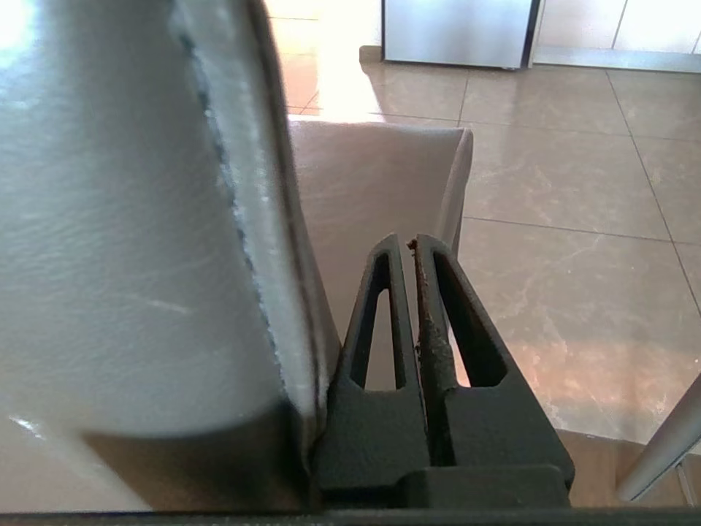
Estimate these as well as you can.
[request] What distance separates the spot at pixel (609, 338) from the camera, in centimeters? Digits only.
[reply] 98.9
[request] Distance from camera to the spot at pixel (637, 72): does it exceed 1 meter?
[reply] yes
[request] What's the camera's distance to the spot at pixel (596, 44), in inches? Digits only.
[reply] 81.4
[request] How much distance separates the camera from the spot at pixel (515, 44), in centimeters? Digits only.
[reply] 206.1
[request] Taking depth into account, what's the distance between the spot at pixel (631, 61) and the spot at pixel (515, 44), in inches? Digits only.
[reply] 21.4
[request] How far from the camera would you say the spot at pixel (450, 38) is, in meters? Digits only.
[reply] 2.124
